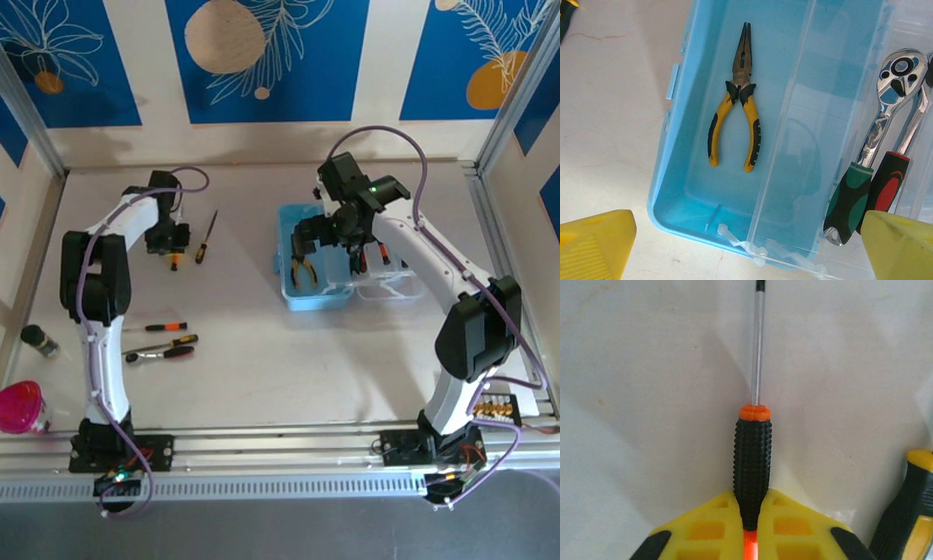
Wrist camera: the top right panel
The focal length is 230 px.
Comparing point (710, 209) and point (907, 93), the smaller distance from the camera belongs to point (907, 93).
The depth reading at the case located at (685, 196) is 10.6 inches.
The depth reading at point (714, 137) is 10.0 inches.
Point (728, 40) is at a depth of 10.2 inches.
